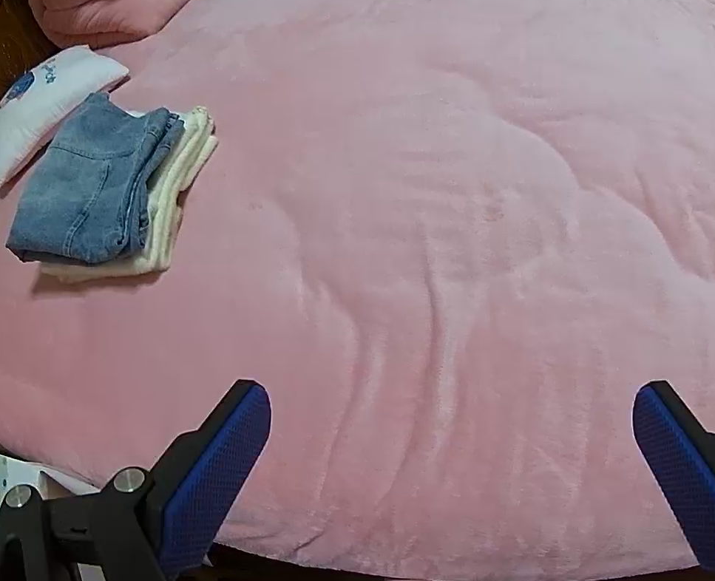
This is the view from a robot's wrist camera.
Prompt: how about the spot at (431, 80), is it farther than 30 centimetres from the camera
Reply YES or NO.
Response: YES

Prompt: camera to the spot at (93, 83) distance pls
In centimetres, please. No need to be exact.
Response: 91

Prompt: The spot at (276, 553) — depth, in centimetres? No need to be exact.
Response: 47

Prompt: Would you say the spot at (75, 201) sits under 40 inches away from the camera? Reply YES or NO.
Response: YES

